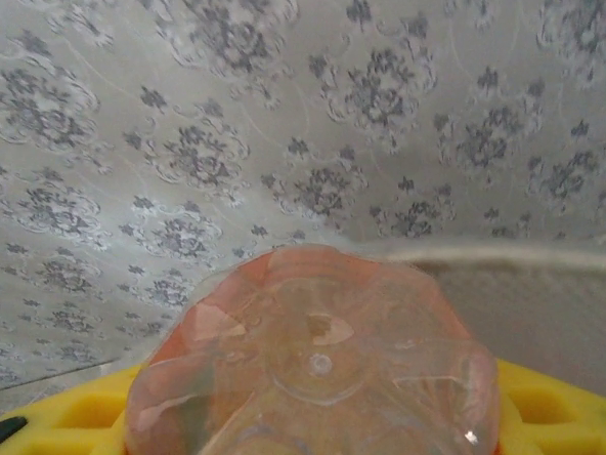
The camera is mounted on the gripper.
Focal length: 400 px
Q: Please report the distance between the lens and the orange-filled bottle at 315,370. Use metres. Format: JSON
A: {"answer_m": 0.063}
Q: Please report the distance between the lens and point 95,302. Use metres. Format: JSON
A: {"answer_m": 0.377}
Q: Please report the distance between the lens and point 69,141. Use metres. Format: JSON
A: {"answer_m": 0.233}
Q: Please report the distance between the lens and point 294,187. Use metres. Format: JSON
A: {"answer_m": 0.276}
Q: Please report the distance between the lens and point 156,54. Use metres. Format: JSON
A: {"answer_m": 0.196}
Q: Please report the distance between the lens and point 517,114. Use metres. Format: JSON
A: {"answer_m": 0.241}
